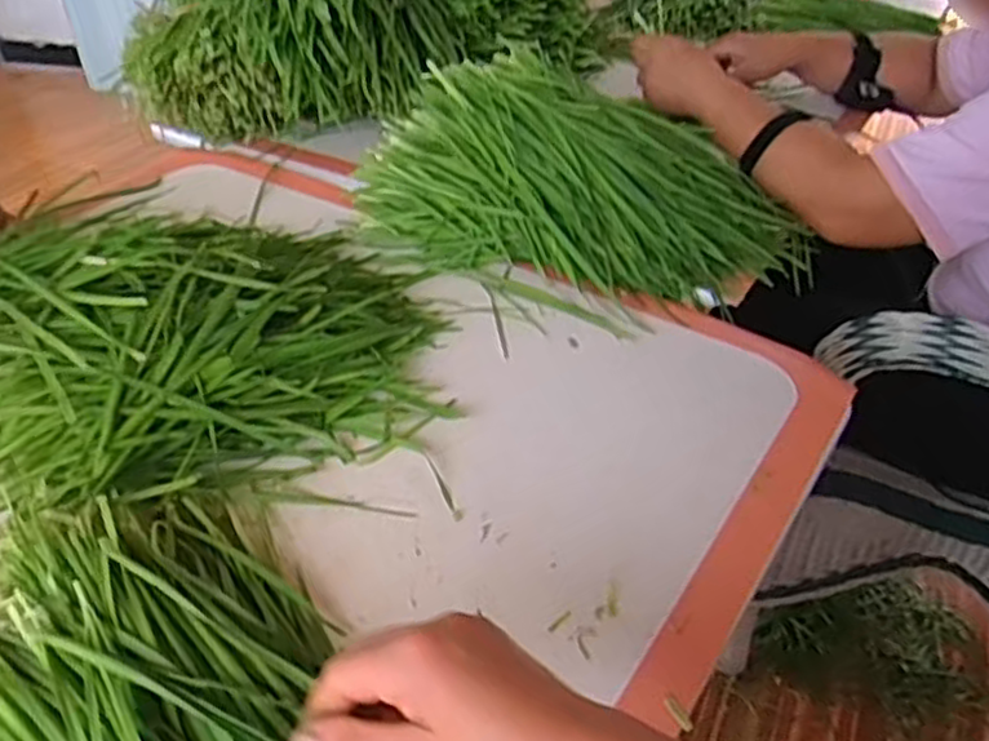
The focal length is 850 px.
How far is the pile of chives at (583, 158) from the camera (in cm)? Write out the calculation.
Endpoints: (358, 175), (808, 233)
Actual size: about 43.7 cm
Size in pixels = sqrt((808 - 358)^2 + (233 - 175)^2) = 454 px
Distance from the camera = focal length * actual size / size in pixels = 850 * 43.7 / 454 = 81.8 cm
